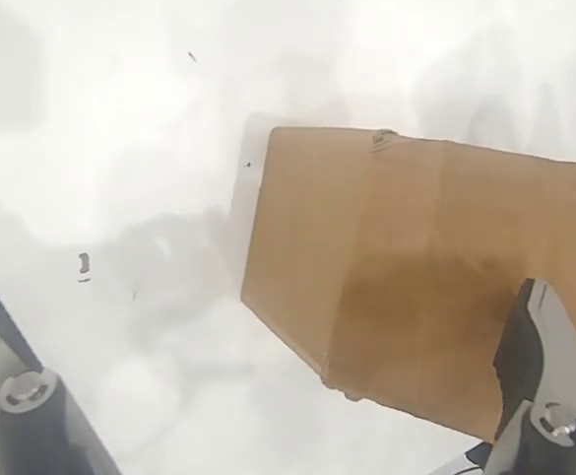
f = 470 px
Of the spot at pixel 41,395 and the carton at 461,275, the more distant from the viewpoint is the carton at 461,275.
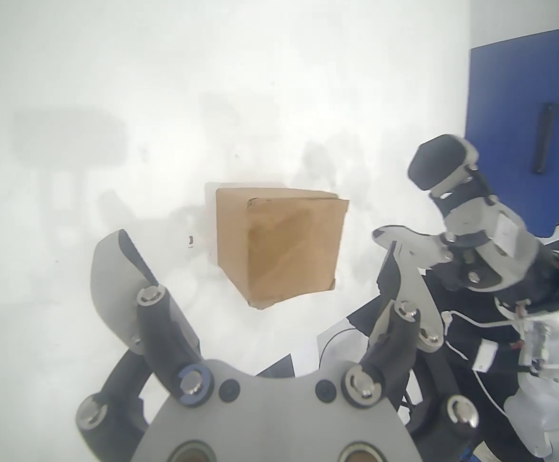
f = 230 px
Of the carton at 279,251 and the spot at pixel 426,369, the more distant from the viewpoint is the carton at 279,251.
